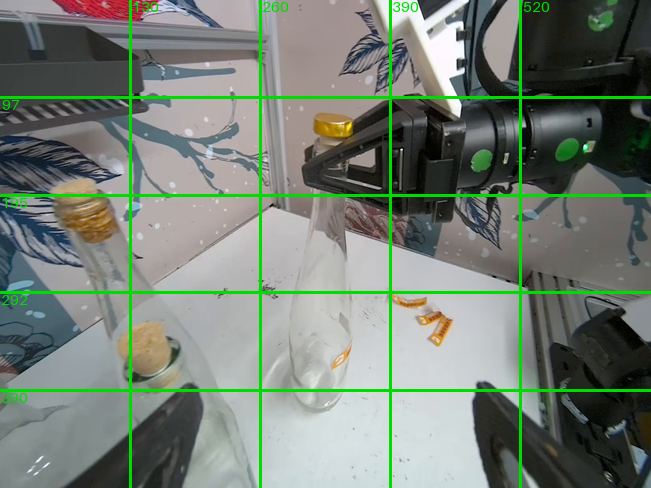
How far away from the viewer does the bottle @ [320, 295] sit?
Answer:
The camera is 26.4 cm from the bottle @ [320, 295].
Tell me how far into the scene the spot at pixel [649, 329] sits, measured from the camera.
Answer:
Depth: 29.5 cm.
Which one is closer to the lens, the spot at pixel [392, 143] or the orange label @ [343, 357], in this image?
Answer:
the spot at pixel [392, 143]
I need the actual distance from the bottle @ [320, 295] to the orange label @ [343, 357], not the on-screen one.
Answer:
They're about 8.8 cm apart.
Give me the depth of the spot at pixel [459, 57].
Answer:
About 17.3 cm.
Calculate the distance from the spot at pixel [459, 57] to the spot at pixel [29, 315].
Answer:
It comes to 66.5 cm.
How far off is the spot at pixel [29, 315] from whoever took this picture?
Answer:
About 45.7 cm from the camera.
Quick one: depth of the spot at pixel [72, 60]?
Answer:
Its depth is about 38.3 cm.
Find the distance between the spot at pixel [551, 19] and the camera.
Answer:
Estimated at 15.6 cm.
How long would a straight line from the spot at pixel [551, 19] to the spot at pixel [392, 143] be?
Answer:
Estimated: 11.4 cm.
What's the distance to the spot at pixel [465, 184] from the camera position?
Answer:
About 19.6 cm from the camera.
